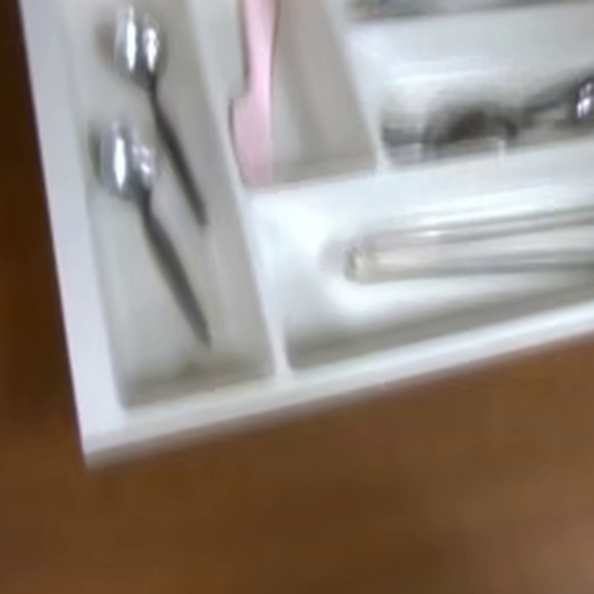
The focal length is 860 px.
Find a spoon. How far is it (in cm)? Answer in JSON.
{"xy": [123, 157], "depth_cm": 47.8}
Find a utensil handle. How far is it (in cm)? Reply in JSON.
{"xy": [176, 277], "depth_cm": 46.2}
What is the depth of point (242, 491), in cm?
41.9
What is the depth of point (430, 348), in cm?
41.9
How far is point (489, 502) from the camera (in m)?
0.441
